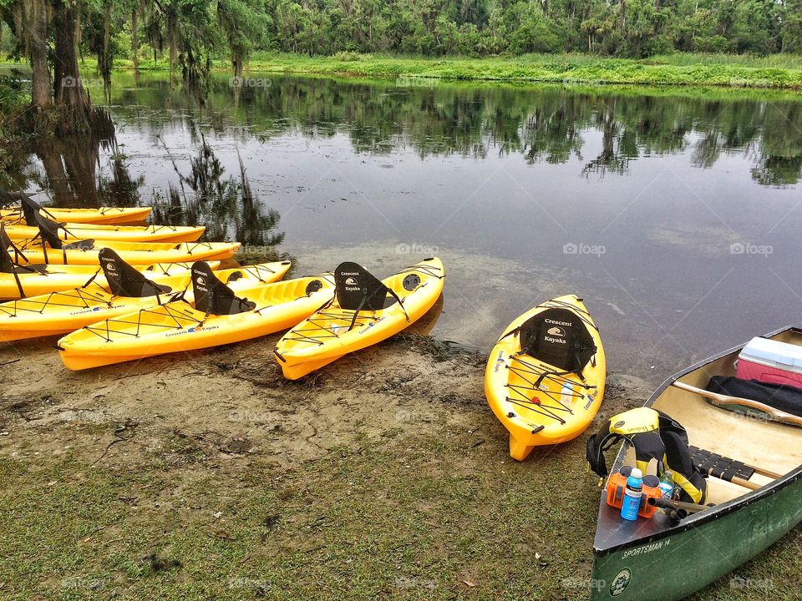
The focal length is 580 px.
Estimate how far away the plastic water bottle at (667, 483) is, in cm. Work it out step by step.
Opposite edges: (664, 472), (672, 498)
True size ≈ 22.1 cm
Size in pixels = √((672 − 664)² + (498 − 472)²) = 27 px
Depth = focal length × true size ÷ size in pixels = 580 × 22.1 ÷ 27 = 474.7 cm
